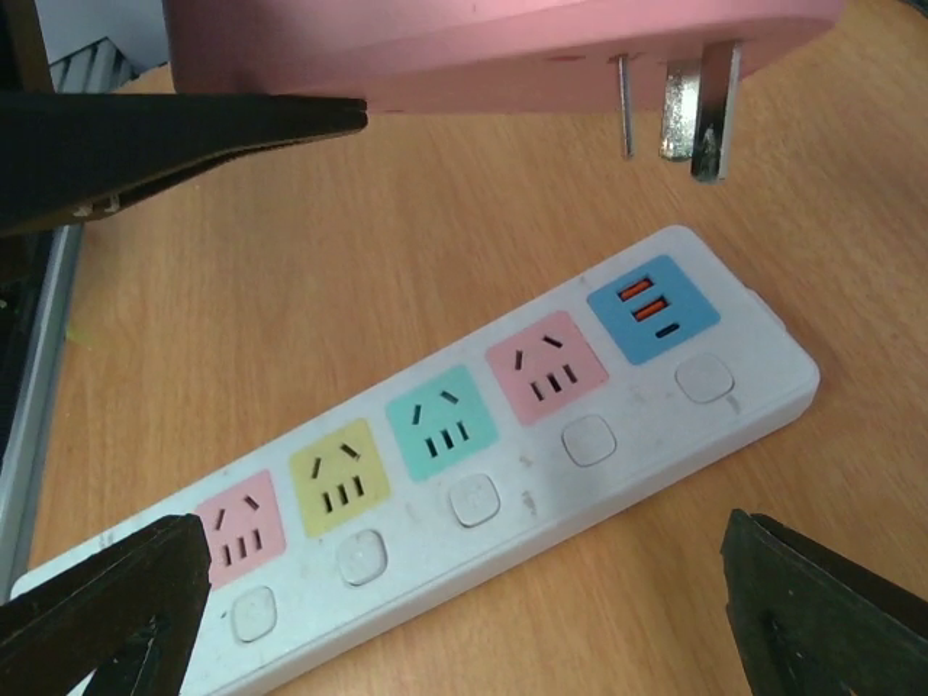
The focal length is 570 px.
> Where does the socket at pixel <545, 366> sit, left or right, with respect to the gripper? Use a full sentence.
Relative to my fingers, the socket at pixel <545, 366> is on my right.
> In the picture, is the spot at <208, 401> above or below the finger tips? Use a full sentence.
In the picture, the spot at <208, 401> is above the finger tips.
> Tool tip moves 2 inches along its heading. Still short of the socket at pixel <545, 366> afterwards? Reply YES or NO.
YES
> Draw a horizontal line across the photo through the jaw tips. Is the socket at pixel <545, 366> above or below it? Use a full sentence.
In the photo, the socket at pixel <545, 366> is above the jaw tips.
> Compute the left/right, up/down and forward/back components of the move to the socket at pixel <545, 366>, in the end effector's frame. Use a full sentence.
In the end effector's own frame, reaching the socket at pixel <545, 366> takes a move of 1.1 inches to the right, 0.9 inches down and 4.2 inches forward.
